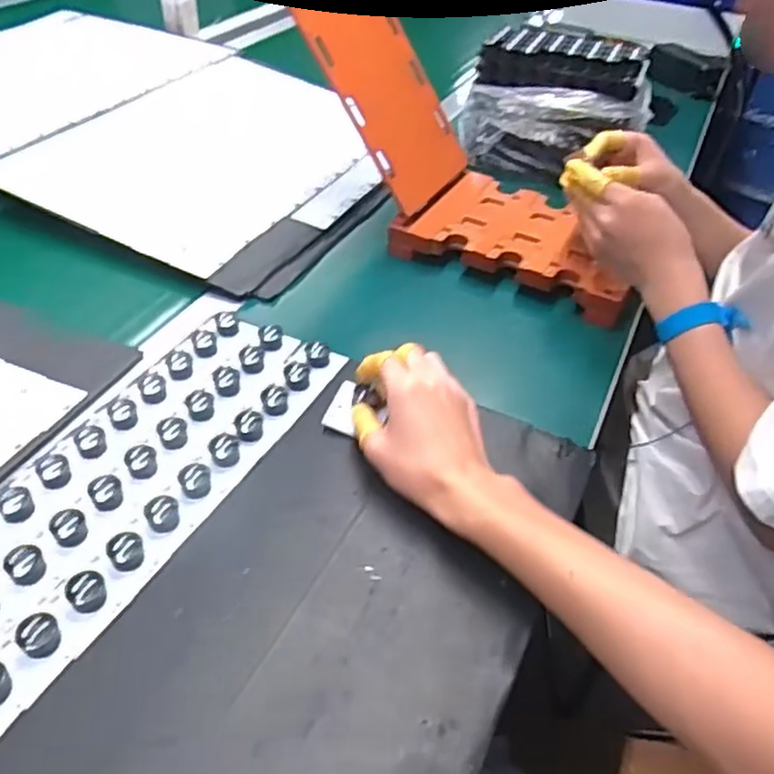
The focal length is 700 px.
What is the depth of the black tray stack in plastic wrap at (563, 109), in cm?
87.8
